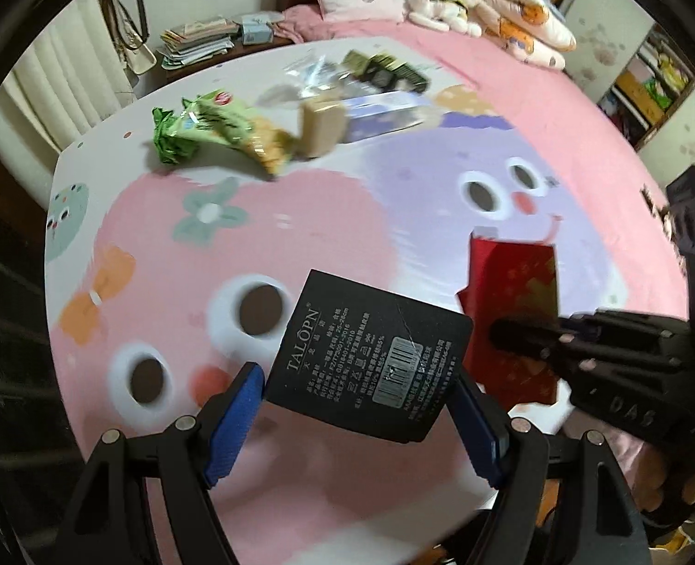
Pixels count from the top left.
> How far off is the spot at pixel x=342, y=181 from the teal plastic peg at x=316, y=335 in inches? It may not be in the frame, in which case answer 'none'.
none
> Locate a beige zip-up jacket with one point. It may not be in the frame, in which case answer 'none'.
none
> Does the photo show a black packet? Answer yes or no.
yes
